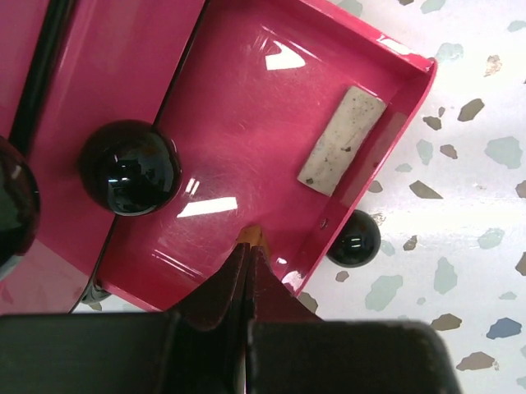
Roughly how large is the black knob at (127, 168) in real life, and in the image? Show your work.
Real size ≈ 2.8 cm
Endpoints: (83, 182), (175, 153)
Size in the image = sqrt((175 - 83)^2 + (182 - 153)^2) = 96 px
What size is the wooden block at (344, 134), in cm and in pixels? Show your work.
Real size ≈ 5.7 cm
Endpoints: (313, 188), (369, 94)
Size in the image = sqrt((369 - 313)^2 + (188 - 94)^2) = 109 px
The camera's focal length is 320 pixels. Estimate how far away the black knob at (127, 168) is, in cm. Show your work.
Depth = focal length * real size / size in the image = 320 * 2.8 / 96 = 9.3 cm
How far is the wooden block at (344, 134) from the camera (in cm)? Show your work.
Depth = focal length * real size / size in the image = 320 * 5.7 / 109 = 16.7 cm
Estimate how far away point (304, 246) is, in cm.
18.1
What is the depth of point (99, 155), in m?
0.091
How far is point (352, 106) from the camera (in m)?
0.166
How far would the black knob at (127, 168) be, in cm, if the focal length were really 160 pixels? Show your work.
Depth = focal length * real size / size in the image = 160 * 2.8 / 96 = 4.7 cm
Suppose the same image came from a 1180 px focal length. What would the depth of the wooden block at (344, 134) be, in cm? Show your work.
Depth = focal length * real size / size in the image = 1180 * 5.7 / 109 = 61.7 cm
